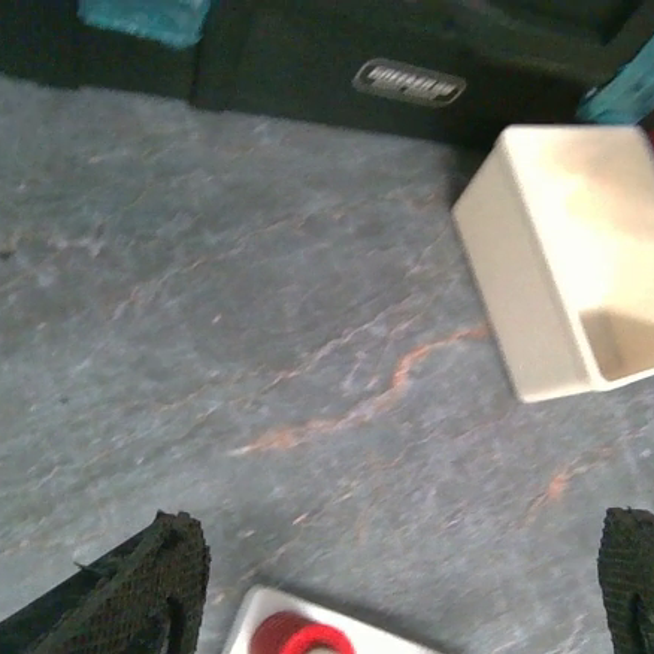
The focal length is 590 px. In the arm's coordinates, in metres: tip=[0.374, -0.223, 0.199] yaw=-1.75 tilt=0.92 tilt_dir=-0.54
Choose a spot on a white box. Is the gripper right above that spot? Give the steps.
White box: at (596, 306)
Where the gripper would land: (234, 592)
Error right in the image ≈ 0.214 m
Error up in the image ≈ 0.179 m
Image right, in the arm's axes = (cos(yaw), sin(yaw)) = (cos(-1.75), sin(-1.75)) = (-0.178, -0.984)
Image up, in the arm's axes = (-sin(yaw), cos(yaw)) = (0.984, -0.178)
Move = error right × image right + error up × image up = 0.214 × (-0.178, -0.984) + 0.179 × (0.984, -0.178) = (0.138, -0.242) m
Target = tip + move = (0.374, -0.223) + (0.138, -0.242) = (0.512, -0.465) m
Length of the move = √(0.138² + (-0.242)²) = 0.279 m
Lined up (within 0.02 m)? 0.279 ≥ 0.02, so no
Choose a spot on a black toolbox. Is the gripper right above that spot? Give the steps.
Black toolbox: at (450, 70)
Where the gripper would land: (234, 592)
Error right in the image ≈ 0.071 m
Error up in the image ≈ 0.258 m
Image right, in the arm's axes = (cos(yaw), sin(yaw)) = (cos(-1.75), sin(-1.75)) = (-0.178, -0.984)
Image up, in the arm's axes = (-sin(yaw), cos(yaw)) = (0.984, -0.178)
Move = error right × image right + error up × image up = 0.071 × (-0.178, -0.984) + 0.258 × (0.984, -0.178) = (0.241, -0.116) m
Target = tip + move = (0.374, -0.223) + (0.241, -0.116) = (0.615, -0.339) m
Length of the move = √(0.241² + (-0.116)²) = 0.267 m
Lined up (within 0.02 m)? 0.267 ≥ 0.02, so no
